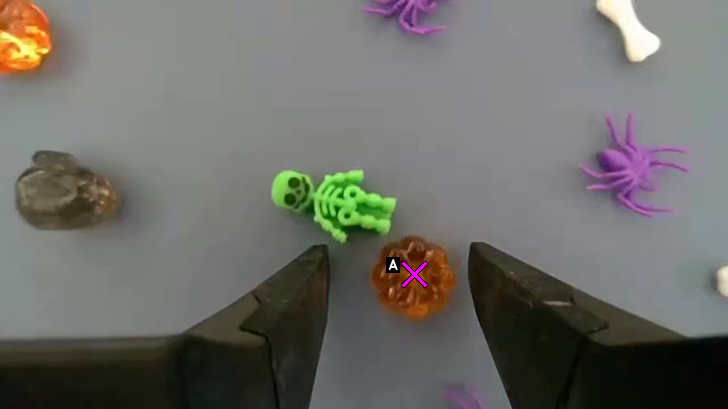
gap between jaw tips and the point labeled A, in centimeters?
roughly 0.8 cm

